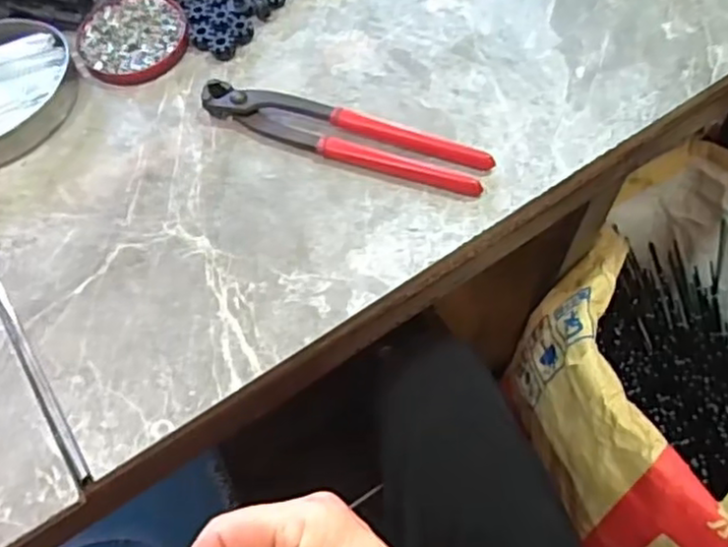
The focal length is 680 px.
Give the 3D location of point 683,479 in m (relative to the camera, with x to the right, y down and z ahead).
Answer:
(0.243, 0.157, 0.521)

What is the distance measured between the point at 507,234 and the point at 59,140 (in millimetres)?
316

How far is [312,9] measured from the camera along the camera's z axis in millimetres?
521

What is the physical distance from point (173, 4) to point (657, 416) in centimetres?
55.2

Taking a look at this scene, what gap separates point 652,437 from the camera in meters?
0.54

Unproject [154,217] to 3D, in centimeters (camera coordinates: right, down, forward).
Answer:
(-13.6, -3.6, 44.6)

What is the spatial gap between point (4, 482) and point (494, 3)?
0.45m

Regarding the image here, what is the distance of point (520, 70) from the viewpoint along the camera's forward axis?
0.48 meters

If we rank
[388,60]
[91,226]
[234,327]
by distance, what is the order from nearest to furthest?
[234,327] < [91,226] < [388,60]

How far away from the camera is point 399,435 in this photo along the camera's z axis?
1.650 ft

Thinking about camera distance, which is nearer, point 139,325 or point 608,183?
point 139,325

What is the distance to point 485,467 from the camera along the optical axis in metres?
0.48

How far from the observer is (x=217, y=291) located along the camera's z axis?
417 mm

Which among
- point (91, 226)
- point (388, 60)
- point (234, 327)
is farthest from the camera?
point (388, 60)

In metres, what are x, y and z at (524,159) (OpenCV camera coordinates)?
(0.105, -0.074, 0.445)

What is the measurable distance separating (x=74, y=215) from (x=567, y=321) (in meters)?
0.41

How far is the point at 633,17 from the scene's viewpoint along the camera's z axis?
0.49m

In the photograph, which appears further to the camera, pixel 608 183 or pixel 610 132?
pixel 608 183

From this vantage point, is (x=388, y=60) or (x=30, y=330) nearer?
(x=30, y=330)

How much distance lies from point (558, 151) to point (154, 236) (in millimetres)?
268

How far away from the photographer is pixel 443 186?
44.0 centimetres

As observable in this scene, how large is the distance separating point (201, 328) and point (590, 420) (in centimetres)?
34.1

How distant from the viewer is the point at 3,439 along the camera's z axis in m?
0.38
